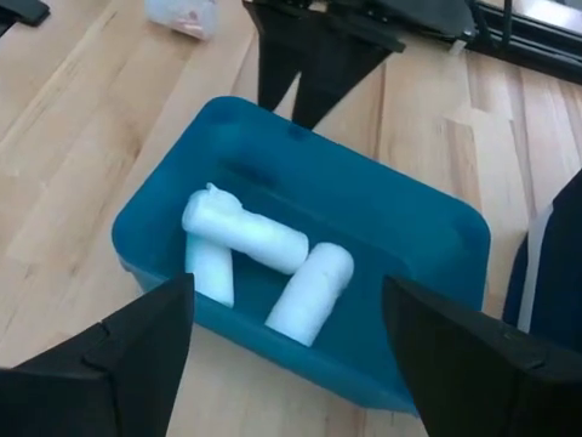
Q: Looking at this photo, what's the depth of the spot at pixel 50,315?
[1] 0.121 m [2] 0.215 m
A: 2
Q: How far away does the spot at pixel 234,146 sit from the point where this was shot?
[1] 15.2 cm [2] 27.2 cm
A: 2
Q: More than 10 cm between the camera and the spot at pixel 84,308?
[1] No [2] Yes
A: 2
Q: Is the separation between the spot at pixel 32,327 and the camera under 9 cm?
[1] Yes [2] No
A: 2
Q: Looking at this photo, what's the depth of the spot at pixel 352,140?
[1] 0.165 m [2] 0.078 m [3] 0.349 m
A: 3
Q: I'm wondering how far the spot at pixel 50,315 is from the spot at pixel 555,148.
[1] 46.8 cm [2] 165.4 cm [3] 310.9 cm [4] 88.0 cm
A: 1
